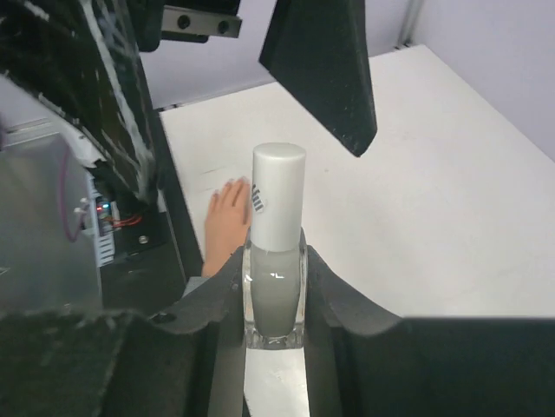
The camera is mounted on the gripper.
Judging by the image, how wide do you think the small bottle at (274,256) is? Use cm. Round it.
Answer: Probably around 2 centimeters.
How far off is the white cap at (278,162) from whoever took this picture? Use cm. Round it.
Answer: Close to 10 centimeters.
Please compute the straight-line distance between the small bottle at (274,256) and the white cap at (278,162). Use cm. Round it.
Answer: Estimated: 3 centimeters.
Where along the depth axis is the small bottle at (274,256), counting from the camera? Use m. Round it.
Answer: Somewhere near 0.11 meters.
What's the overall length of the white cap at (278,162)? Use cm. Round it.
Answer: Estimated 3 centimeters.
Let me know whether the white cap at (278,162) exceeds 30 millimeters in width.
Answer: no
